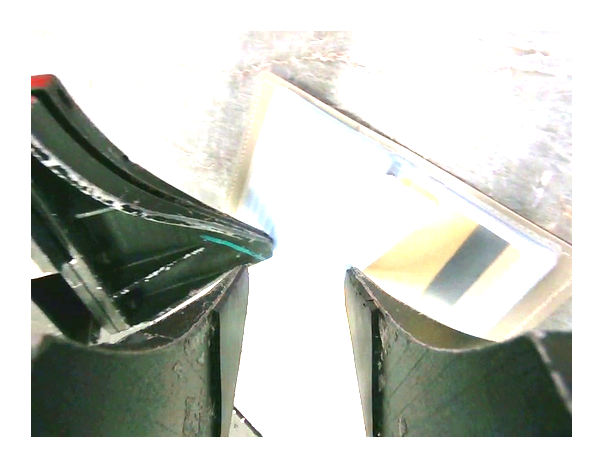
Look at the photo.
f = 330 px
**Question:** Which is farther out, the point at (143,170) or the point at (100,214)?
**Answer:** the point at (143,170)

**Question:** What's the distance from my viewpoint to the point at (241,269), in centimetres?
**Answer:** approximately 14.1 cm

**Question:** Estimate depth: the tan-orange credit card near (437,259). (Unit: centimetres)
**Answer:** approximately 13.8 cm

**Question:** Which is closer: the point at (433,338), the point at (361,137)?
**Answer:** the point at (433,338)

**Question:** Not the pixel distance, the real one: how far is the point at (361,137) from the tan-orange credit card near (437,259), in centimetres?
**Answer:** approximately 6.3 cm

